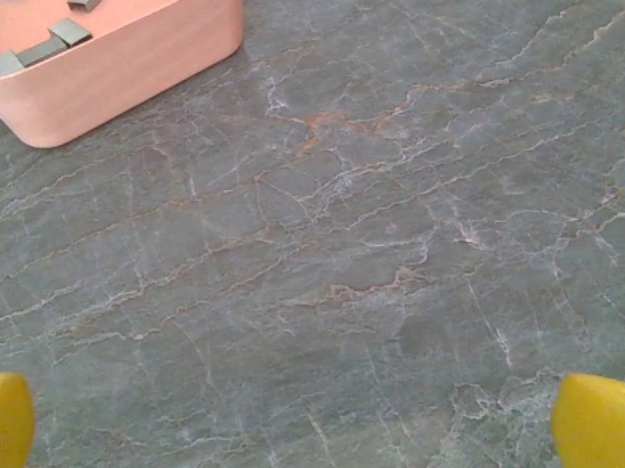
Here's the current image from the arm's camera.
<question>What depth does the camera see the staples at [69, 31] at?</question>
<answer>approximately 26.1 centimeters</answer>
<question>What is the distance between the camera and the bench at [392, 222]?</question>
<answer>approximately 19.3 centimeters</answer>
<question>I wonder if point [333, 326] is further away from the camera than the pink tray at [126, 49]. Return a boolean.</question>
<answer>false</answer>
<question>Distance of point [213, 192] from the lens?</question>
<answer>approximately 20.4 centimeters</answer>
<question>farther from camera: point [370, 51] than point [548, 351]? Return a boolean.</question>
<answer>true</answer>
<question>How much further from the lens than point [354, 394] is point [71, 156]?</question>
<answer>approximately 6.1 centimeters</answer>
